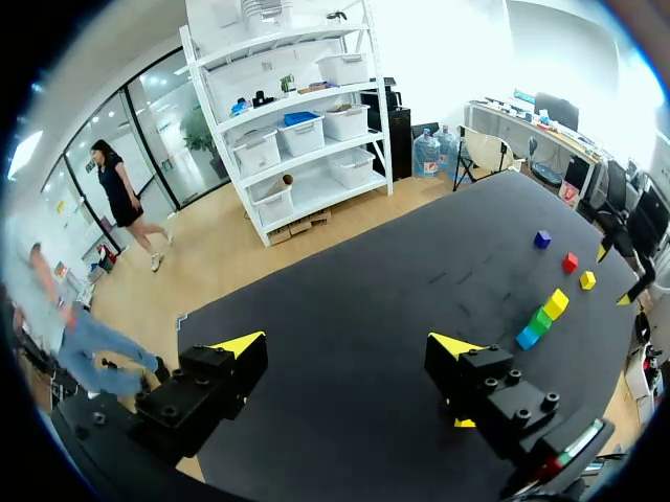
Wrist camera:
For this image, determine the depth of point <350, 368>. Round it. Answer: around 29cm
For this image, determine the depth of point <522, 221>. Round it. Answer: around 44cm
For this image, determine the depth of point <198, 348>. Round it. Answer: around 7cm
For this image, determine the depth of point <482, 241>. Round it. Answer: around 42cm
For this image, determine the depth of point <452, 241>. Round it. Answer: around 43cm
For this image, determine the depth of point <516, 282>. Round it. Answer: around 33cm
